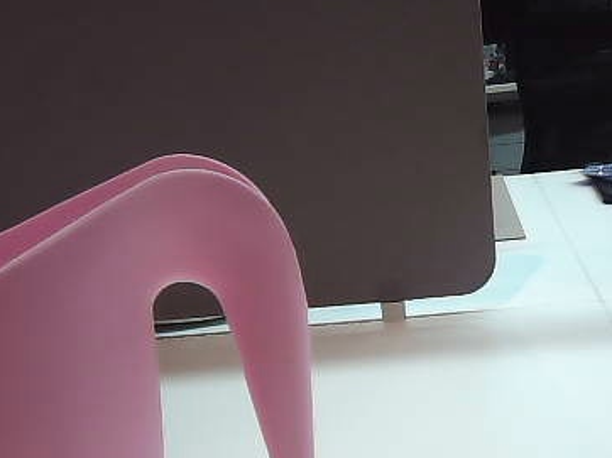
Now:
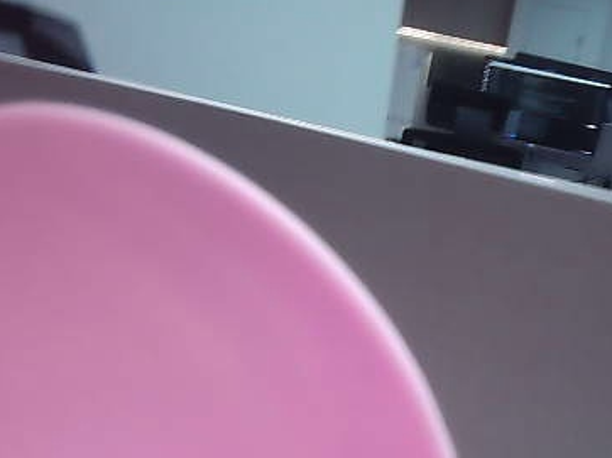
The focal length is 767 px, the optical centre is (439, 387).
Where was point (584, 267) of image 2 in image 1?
out of view
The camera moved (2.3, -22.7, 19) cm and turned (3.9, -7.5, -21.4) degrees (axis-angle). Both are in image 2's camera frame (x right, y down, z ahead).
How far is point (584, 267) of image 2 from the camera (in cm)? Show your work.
Same point in image 1: out of view, so can't triangulate
Depth ~ 43.4 cm
